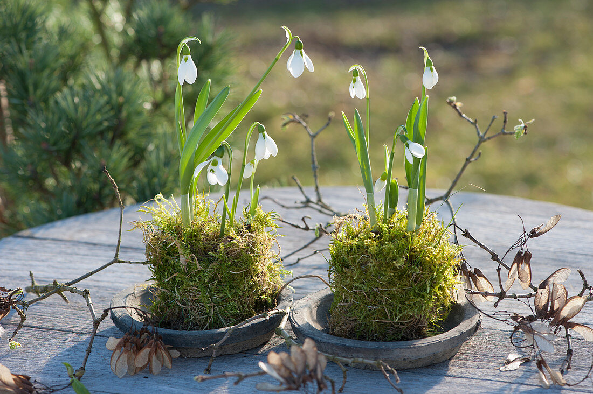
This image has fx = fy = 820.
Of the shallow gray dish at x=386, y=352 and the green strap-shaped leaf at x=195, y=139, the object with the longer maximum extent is the shallow gray dish.
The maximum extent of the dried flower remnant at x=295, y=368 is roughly 0.047m.
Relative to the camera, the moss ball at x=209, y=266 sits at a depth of 0.597m.
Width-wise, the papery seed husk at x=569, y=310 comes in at 0.011m.
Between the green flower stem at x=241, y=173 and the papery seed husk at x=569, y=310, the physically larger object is the green flower stem.
